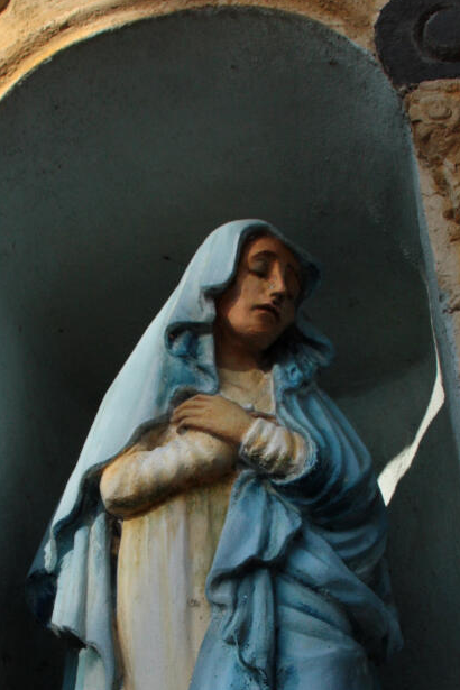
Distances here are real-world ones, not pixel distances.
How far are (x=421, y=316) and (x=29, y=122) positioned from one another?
1.46 m

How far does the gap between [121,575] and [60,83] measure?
164 centimetres

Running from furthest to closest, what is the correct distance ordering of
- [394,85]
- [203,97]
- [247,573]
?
[203,97], [394,85], [247,573]

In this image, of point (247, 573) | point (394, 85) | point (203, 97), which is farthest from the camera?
point (203, 97)

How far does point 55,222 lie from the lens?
449 cm

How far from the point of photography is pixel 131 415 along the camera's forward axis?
354 cm

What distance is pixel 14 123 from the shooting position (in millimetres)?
4190

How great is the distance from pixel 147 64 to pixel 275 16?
43cm

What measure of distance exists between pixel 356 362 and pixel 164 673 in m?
1.99

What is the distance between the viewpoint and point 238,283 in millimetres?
3812

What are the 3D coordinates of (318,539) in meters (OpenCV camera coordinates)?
(0.21, 0.46, 3.28)

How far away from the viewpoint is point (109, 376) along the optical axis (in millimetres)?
4925

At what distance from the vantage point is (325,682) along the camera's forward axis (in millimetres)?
3039

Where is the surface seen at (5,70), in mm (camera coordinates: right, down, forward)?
(-667, -811, 4141)

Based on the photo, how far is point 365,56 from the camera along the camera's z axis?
4005 millimetres

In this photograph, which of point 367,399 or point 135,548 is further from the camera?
point 367,399

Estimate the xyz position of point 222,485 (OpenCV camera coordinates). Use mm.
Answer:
(-18, 346, 3415)

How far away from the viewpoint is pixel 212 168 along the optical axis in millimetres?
4618

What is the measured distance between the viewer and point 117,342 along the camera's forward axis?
486 cm

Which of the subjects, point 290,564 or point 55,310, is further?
point 55,310

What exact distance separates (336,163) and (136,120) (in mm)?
646

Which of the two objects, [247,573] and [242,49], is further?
[242,49]

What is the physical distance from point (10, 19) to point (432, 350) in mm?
1707
